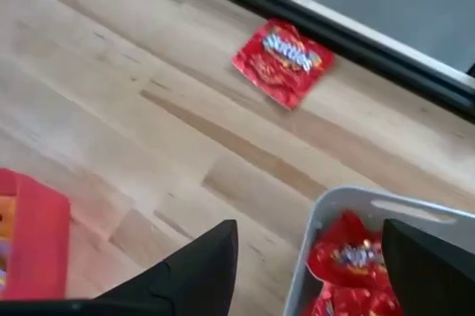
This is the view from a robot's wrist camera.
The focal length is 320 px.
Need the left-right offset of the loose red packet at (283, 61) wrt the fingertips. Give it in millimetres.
left 12 mm
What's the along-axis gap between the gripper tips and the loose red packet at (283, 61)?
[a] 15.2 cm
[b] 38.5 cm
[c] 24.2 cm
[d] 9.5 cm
c
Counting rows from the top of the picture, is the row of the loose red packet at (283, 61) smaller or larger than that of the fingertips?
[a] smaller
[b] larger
a
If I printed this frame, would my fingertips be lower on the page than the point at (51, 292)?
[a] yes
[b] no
b
